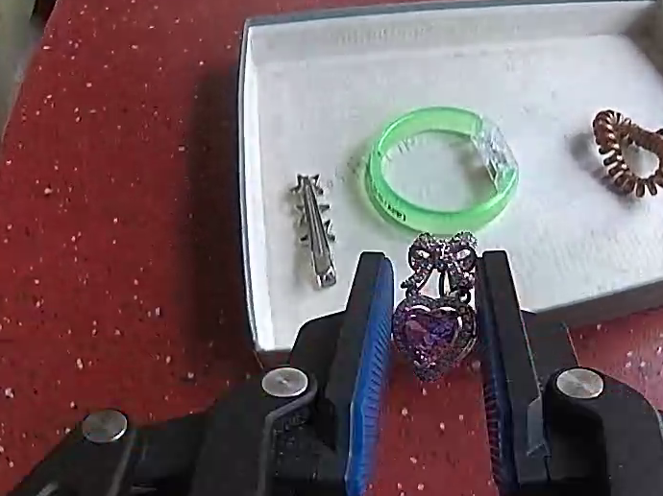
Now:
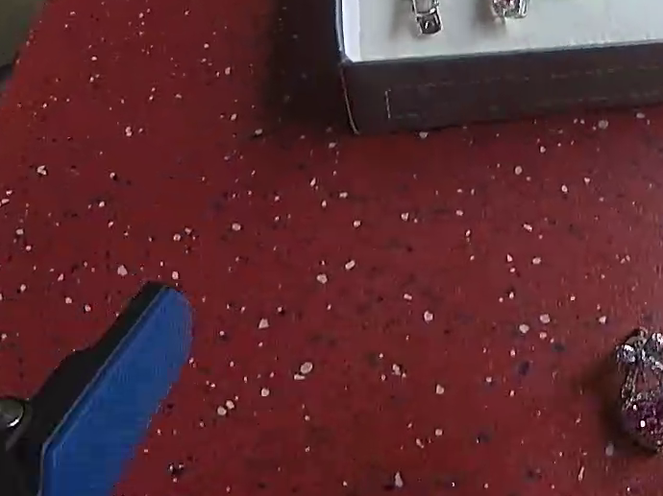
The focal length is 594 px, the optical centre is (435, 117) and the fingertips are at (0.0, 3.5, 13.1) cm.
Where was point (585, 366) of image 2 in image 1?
out of view
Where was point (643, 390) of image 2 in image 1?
out of view
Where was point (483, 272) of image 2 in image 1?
out of view
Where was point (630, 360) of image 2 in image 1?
out of view
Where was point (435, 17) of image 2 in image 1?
[331, 270]
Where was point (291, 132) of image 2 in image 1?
[217, 377]
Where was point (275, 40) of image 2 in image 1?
[194, 266]
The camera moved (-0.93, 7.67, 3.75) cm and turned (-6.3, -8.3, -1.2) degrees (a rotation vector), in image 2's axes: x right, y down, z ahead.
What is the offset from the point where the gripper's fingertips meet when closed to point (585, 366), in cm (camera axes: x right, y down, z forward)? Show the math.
Same point in image 1: out of view, so can't triangulate
Depth by eye ≈ 15.0 cm
Right of the camera ≈ 4.2 cm
Down from the camera ≈ 6.9 cm
From the fingertips = (right, down, depth) - fingertips = (4.2, 6.9, 15.0) - (0.0, 3.5, 13.1) = (4.2, 3.4, 1.9) cm
Would closing now pinch that exact spot? no
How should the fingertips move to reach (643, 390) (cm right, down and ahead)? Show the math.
Same point in image 1: out of view, so can't triangulate
Depth by eye ≈ 13.7 cm
Right of the camera ≈ 5.5 cm
Down from the camera ≈ 7.2 cm
From the fingertips = (right, down, depth) - fingertips = (5.5, 7.2, 13.7) - (0.0, 3.5, 13.1) = (5.5, 3.7, 0.6) cm
Would closing now pinch that exact spot? no
